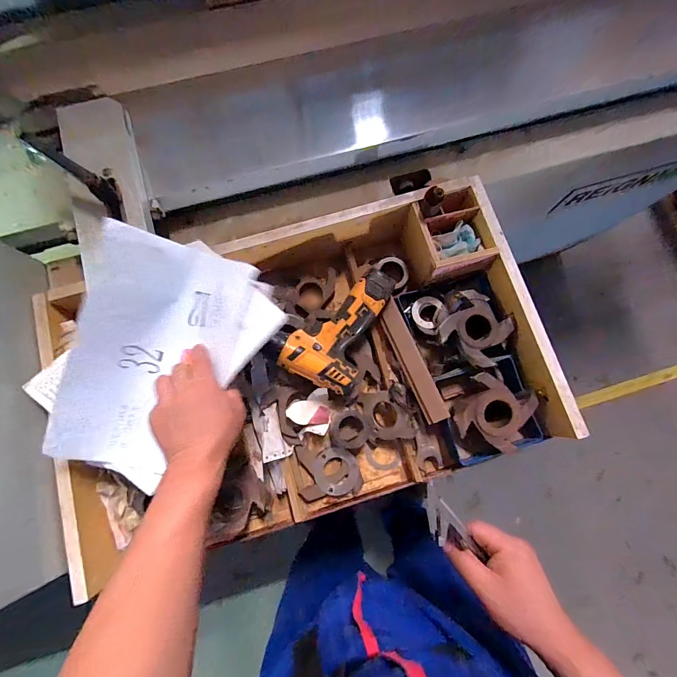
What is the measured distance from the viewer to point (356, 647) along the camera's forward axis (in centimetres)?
36.6

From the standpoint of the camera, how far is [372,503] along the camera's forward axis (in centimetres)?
108.7

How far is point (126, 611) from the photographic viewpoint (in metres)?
0.267

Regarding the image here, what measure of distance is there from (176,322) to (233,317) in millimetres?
88

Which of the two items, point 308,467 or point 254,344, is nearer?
point 254,344

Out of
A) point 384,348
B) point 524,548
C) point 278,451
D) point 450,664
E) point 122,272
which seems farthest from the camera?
point 384,348

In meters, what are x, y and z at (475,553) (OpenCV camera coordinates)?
(0.153, 0.242, 0.385)

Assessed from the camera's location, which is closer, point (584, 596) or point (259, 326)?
point (259, 326)

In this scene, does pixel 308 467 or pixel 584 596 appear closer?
pixel 308 467

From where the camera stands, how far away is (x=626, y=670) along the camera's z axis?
115.3cm

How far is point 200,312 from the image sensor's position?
465 mm

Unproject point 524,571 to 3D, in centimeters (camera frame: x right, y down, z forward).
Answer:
(19.3, 24.2, 35.7)

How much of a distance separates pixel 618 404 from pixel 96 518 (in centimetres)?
168.0

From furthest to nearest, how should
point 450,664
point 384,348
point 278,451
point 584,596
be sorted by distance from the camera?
point 584,596 > point 384,348 > point 278,451 > point 450,664

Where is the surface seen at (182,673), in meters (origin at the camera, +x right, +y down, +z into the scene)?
(-0.123, 0.264, 0.271)

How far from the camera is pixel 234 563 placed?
1130 millimetres

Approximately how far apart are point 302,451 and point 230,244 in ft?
1.092

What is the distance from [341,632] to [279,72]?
981mm

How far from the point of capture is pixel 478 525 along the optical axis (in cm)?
40.4

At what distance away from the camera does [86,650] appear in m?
0.250

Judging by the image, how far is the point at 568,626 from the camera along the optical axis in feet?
1.086

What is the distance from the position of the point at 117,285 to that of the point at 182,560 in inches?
12.52

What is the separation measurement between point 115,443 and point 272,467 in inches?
8.40
